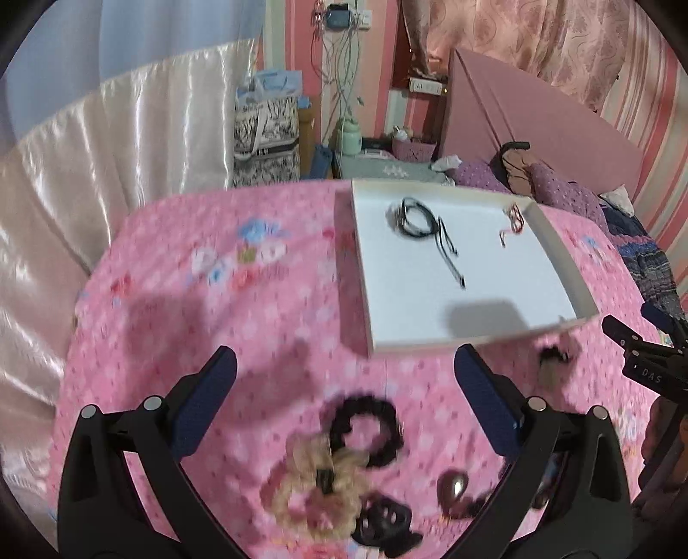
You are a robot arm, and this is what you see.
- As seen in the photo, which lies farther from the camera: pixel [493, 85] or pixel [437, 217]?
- Pixel [493, 85]
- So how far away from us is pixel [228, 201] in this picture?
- Approx. 35.9 cm
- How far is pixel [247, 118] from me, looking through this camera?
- Approx. 62.0 cm
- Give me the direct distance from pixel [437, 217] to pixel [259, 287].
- Approx. 25.9 cm
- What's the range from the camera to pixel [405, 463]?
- Approx. 17.5 cm
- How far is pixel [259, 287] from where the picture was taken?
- Approx. 26.7 cm
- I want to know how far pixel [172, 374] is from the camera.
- Approx. 19.7 cm
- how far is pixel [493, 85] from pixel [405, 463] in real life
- Approx. 130.6 cm
